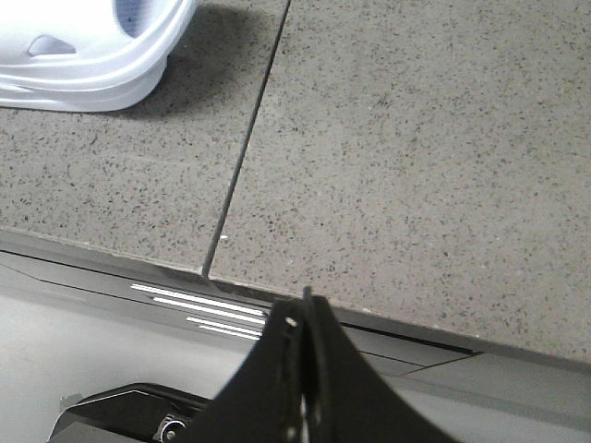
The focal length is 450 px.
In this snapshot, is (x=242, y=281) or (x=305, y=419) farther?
(x=242, y=281)

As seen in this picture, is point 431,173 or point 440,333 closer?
point 440,333

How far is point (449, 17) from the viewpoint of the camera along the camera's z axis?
13.45 inches

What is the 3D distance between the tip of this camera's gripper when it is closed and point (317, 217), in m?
0.171

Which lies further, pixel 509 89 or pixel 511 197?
pixel 509 89

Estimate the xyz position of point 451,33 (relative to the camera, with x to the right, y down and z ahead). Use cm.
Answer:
(11.6, -13.0, 33.6)

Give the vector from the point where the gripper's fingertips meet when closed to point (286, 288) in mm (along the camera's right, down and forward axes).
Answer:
(-6, 14, 152)

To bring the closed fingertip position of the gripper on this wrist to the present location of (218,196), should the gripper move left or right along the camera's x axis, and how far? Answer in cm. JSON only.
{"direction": "left", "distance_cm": 5.1}

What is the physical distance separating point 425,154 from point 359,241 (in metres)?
0.075

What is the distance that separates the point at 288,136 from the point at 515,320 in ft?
0.582

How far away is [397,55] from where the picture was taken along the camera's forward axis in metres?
0.330

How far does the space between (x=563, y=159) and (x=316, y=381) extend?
0.914 feet

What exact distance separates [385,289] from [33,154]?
9.77 inches

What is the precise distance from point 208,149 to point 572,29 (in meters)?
0.278

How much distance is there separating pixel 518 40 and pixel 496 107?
0.063m

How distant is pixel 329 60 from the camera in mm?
331

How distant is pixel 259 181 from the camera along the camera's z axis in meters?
0.296

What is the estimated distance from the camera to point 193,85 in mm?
328

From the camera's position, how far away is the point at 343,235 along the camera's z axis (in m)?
0.279

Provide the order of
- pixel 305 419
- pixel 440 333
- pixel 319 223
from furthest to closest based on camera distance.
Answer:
pixel 319 223 → pixel 440 333 → pixel 305 419

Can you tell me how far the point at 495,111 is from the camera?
0.309 metres

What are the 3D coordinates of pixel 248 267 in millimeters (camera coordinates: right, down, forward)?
(-26, 34, 274)

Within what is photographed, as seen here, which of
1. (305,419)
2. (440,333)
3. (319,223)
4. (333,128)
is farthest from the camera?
(333,128)

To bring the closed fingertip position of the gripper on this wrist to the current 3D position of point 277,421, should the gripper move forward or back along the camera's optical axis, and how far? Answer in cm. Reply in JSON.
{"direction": "back", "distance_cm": 5.1}

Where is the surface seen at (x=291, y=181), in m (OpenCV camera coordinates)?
(-0.001, -0.019, 0.295)

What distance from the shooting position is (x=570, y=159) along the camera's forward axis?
29.3 centimetres

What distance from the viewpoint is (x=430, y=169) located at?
0.294m
